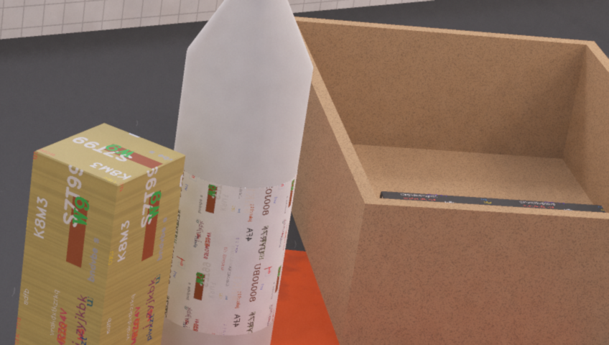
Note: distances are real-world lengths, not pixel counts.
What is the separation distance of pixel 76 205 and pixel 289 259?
0.371 meters

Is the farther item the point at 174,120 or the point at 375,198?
the point at 174,120

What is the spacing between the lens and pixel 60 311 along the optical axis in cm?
133.7

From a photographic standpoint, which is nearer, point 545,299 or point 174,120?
point 545,299

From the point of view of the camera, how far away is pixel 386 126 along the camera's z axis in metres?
1.883

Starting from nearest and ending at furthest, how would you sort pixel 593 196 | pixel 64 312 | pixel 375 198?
pixel 64 312 < pixel 375 198 < pixel 593 196

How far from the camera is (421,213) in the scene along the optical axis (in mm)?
1484

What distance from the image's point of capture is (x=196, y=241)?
140.1 centimetres

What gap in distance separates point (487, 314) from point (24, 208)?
0.402m

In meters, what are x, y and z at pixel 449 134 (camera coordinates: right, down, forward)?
(0.137, -0.036, 1.897)

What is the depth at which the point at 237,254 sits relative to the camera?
4.596 feet

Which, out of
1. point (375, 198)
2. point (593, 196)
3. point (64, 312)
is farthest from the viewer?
point (593, 196)

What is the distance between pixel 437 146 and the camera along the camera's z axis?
1.900 meters

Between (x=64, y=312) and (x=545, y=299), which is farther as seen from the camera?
(x=545, y=299)

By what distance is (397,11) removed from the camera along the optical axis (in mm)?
2273

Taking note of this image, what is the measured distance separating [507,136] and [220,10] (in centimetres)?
59.8

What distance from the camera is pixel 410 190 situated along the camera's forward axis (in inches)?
71.07

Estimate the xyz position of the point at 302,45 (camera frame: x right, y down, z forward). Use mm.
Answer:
(-1, -87, 1379)

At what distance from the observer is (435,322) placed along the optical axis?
1.525 metres

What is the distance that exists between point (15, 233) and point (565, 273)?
0.440 m

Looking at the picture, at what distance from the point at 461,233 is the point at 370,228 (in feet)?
0.229

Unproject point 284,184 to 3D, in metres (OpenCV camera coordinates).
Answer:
(-0.014, 0.008, 1.397)

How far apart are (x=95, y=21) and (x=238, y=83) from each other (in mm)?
747
